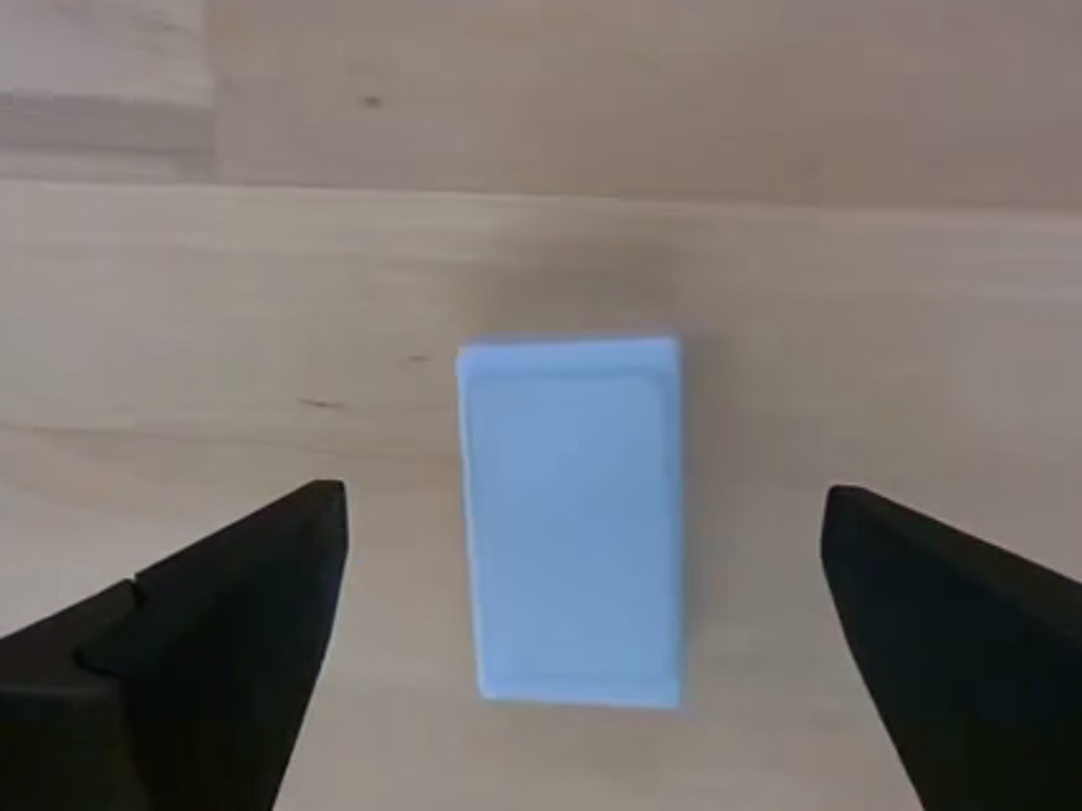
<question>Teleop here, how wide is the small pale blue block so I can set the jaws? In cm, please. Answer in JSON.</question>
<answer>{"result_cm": 3.6}</answer>
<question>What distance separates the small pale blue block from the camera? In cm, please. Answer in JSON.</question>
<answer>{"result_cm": 13.5}</answer>
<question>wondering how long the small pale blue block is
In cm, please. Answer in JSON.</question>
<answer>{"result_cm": 6.3}</answer>
